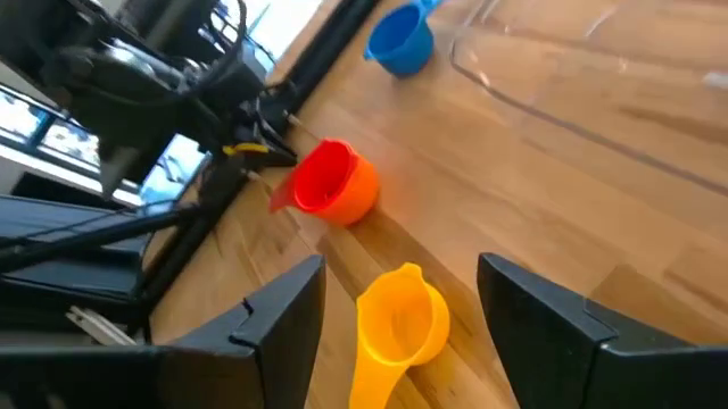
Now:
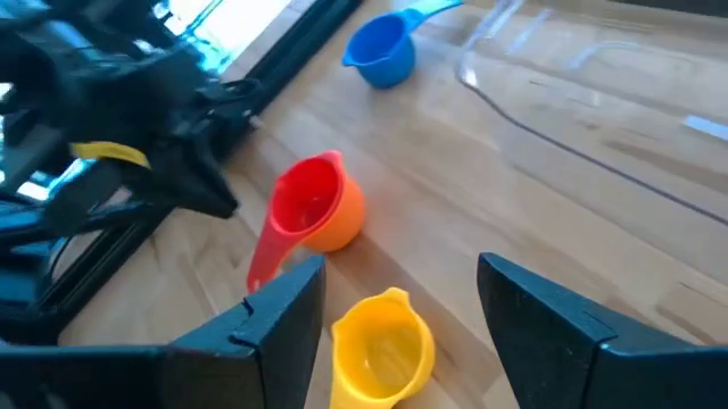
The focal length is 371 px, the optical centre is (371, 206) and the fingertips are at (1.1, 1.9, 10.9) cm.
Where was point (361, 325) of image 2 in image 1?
[381, 297]
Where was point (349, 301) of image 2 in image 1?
[370, 272]
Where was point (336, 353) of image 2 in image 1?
[359, 324]
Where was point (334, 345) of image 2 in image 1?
[358, 317]
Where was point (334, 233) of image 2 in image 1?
[349, 207]
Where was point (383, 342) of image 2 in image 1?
[401, 311]
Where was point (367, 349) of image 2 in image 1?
[387, 318]
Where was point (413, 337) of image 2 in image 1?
[426, 308]
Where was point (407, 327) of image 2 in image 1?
[422, 298]
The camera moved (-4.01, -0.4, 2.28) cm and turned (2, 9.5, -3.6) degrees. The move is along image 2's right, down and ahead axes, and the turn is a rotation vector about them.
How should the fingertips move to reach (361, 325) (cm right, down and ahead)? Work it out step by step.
Same point in image 1: (381, 297)
Lens distortion: small
With the camera's turn undone = (381, 297) rotated by (-2, -9.5, 3.6) degrees = (313, 310)
Shift in x = 313 - 361 = -48 px
Pixels from centre = 313 - 371 = -58 px
Depth = (focal length · move right - pixels from centre · move ahead) / shift = (371 · (-4.01) - (-58) · 2.28) / (-48) = (-1487.71 - (-132.24)) / (-48) = -1355.47 / (-48) = 28.2 cm
Right of the camera = (x - centre x) · depth / focal length = (361 - 371) · 28.2 / 371 = -0.8 cm
Down from the camera = (y - centre y) · depth / focal length = (325 - 206) · 28.2 / 371 = 9.0 cm
From the fingertips = (right, down, depth) - fingertips = (-0.8, 9.0, 28.2) - (1.1, 1.9, 10.9) = (-1.9, 7.1, 17.3) cm
Is that point where the fingertips would close? no
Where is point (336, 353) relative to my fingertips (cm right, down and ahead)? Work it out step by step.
Same point in image 1: (359, 324)
Lens distortion: small
With the camera's turn undone = (359, 324) rotated by (-2, -9.5, 3.6) degrees = (288, 338)
Shift in x = 288 - 336 = -48 px
Pixels from centre = 288 - 371 = -83 px
Depth = (focal length · move right - pixels from centre · move ahead) / shift = (371 · (-4.01) - (-83) · 2.28) / (-48) = (-1487.71 - (-189.24)) / (-48) = -1298.47 / (-48) = 27.1 cm
Right of the camera ≈ -2.6 cm
Down from the camera ≈ 10.9 cm
From the fingertips = (right, down, depth) - fingertips = (-2.6, 10.9, 27.1) - (1.1, 1.9, 10.9) = (-3.7, 9.0, 16.2) cm
Is that point where the fingertips would close? no
